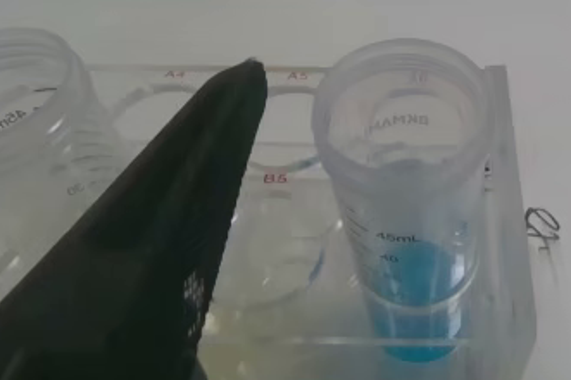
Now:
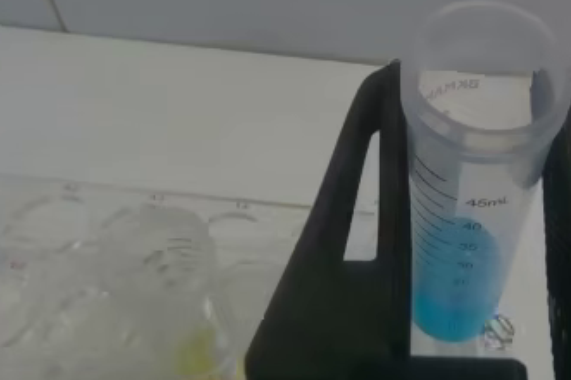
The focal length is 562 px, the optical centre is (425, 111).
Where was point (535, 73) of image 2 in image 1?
moved
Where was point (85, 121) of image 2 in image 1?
[8, 30]
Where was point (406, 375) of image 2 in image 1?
on the gripper
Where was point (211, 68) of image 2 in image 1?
out of view
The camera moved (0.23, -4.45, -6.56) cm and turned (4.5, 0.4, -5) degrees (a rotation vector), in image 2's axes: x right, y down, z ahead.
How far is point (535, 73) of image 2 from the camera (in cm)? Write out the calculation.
In image 1: it moved, so can't triangulate
Depth by eye ≈ 11.7 cm
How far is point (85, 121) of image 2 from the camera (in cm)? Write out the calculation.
In image 1: (8, 30)
Lens distortion: too large to triangulate
Depth by eye ≈ 35.5 cm
